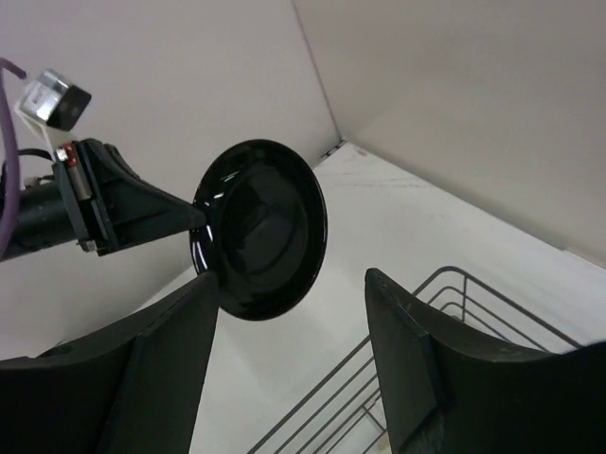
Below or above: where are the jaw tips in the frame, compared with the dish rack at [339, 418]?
Above
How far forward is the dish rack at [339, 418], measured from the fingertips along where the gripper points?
4.2 cm
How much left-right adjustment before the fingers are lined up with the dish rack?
Right: 5.1 cm
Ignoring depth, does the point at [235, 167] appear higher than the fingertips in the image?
Yes
